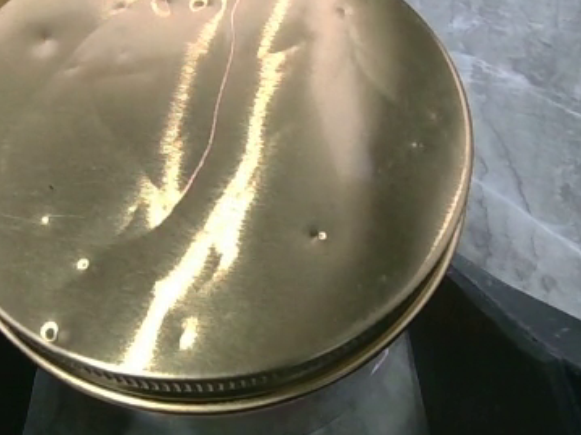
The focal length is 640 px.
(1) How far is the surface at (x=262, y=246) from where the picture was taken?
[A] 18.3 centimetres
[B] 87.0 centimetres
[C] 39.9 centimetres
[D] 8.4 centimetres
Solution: D
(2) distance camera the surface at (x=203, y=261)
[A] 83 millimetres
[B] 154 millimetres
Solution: A
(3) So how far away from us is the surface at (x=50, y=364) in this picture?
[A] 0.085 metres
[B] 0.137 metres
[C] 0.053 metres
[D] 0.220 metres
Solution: A
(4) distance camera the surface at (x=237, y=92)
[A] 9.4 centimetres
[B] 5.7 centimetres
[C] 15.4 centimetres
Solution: A
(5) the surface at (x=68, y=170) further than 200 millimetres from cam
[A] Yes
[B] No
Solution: B
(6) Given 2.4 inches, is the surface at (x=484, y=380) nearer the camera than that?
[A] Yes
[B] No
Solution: B
